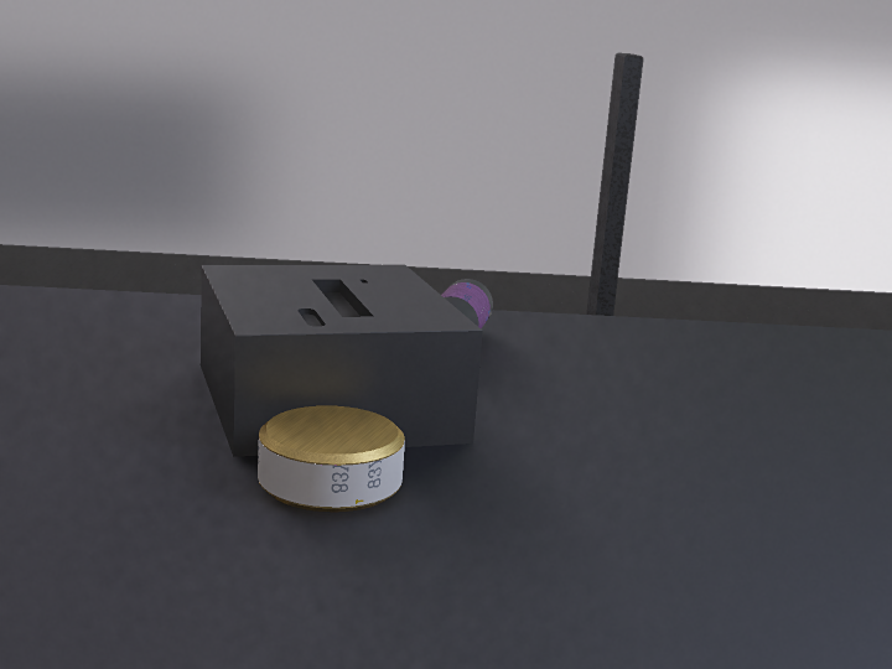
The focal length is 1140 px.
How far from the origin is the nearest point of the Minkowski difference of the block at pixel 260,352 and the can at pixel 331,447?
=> 0.6cm
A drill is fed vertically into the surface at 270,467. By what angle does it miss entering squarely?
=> 90°
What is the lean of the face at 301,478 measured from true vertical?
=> 0°
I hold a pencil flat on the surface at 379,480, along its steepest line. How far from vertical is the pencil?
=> 0°
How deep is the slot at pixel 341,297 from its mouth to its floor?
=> 1.0cm
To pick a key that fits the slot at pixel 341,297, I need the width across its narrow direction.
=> 2.1cm
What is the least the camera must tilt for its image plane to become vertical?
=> 16°
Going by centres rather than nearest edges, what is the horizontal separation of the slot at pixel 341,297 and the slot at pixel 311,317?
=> 5.7cm
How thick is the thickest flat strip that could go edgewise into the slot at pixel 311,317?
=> 1.2cm
